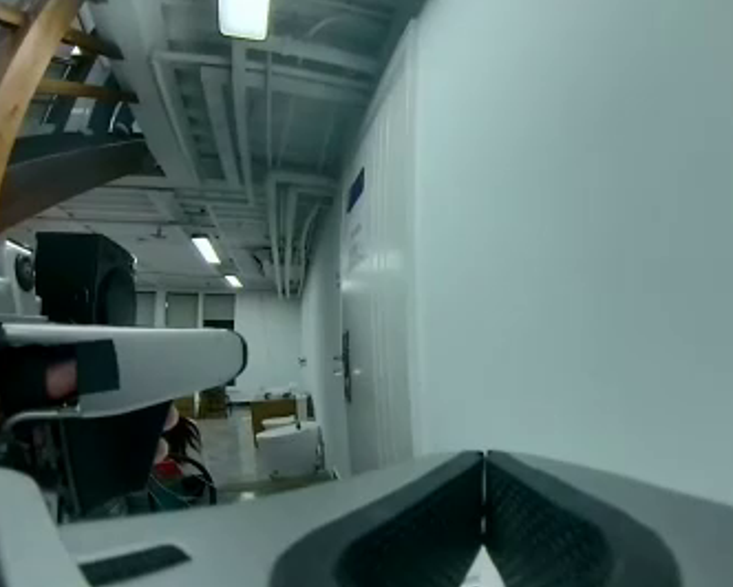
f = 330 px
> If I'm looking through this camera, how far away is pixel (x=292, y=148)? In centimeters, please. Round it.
205 centimetres
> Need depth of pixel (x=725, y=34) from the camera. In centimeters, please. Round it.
12 centimetres
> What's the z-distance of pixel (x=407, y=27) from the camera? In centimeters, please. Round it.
91 centimetres
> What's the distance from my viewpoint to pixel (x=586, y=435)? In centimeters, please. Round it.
29 centimetres
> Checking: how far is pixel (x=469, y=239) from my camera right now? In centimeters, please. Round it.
54 centimetres
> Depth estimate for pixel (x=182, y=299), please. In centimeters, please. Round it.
485 centimetres
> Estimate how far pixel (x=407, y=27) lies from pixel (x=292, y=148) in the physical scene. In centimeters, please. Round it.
127 centimetres
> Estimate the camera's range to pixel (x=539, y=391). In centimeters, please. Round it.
36 centimetres
